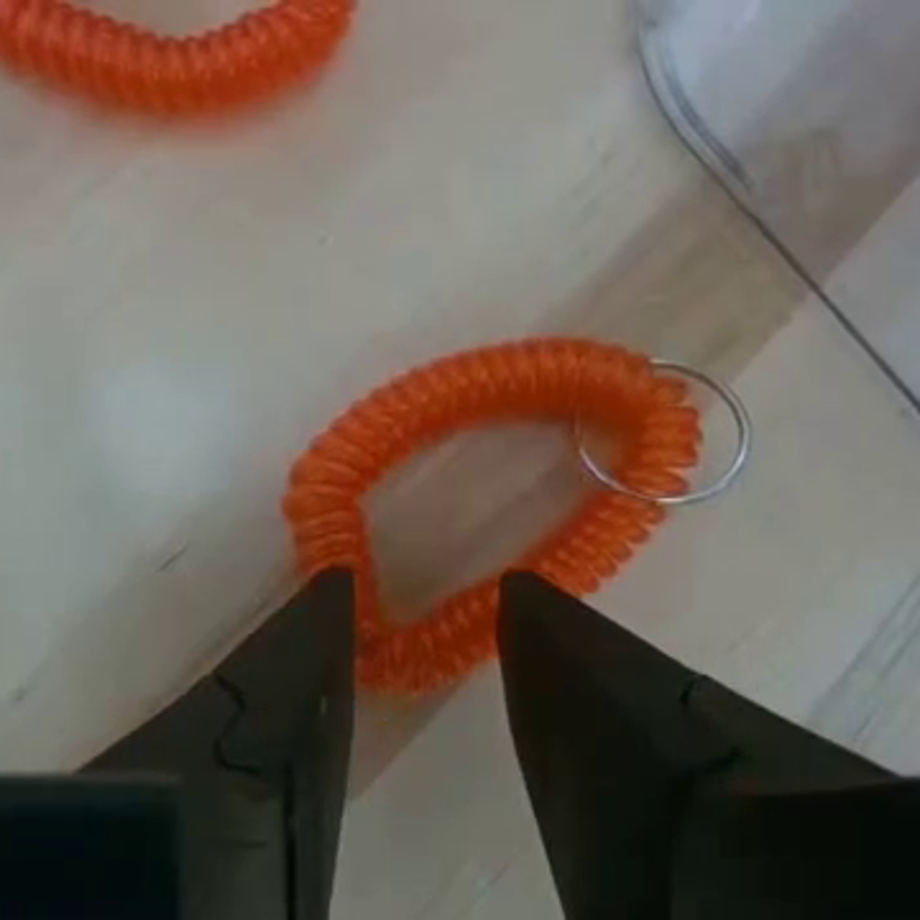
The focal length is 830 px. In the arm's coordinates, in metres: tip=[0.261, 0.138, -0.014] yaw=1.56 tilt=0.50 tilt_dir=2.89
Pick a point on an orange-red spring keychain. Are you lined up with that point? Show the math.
Orange-red spring keychain: pixel (210, 72)
Spot straight below the gripper: (432, 612)
Offset right in the picture ≈ -0.030 m
Offset up in the picture ≈ 0.070 m
Picture right, in the arm's axes = (cos(yaw), sin(yaw)) = (cos(1.56), sin(1.56)) = (0.011, 1.000)
Picture up, in the arm's axes = (-sin(yaw), cos(yaw)) = (-1.000, 0.011)
Move = offset right · picture right + offset up · picture up = -0.030 · (0.011, 1.000) + 0.070 · (-1.000, 0.011) = (-0.070, -0.029) m
New position = tip + move = (0.261, 0.138) + (-0.070, -0.029) = (0.191, 0.109) m
Distance to move = √((-0.070)² + (-0.029)²) = 0.076 m
Lined up (within 0.02 m)? 0.076 ≥ 0.02, so no
